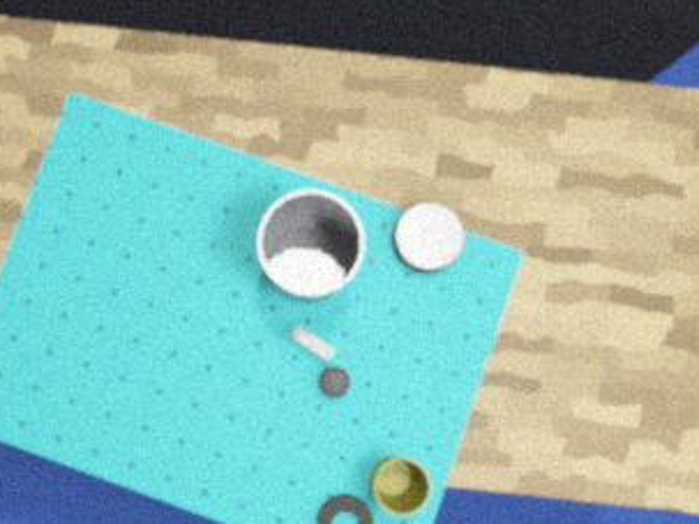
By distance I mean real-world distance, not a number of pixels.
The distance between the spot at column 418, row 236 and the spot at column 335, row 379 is 19.7cm.
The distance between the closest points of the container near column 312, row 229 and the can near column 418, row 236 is 5.7cm.
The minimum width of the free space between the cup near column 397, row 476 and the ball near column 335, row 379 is 8.7cm.
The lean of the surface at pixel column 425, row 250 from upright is 90°.
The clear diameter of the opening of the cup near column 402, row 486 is 5.8cm.
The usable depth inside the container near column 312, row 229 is 16.0cm.
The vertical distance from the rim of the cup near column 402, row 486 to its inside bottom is 7.5cm.
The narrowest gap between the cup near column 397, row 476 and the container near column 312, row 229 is 19.5cm.
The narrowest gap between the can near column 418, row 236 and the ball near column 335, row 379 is 14.6cm.
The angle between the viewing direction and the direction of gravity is 10°.
